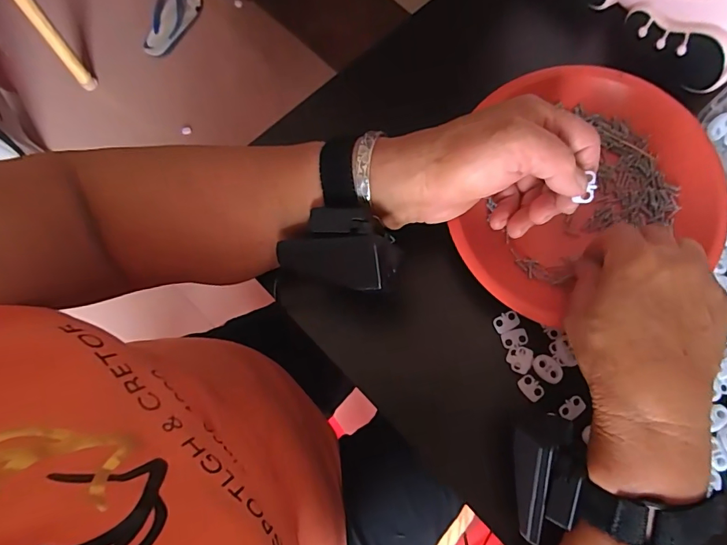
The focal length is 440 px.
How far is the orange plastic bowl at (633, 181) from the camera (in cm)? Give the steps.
Edges: (449, 223), (726, 223)
True size ≈ 20.5 cm
Size in pixels = 726 − 449 = 277 px
Depth = focal length × true size ÷ size in pixels = 440 × 20.5 ÷ 277 = 32.6 cm
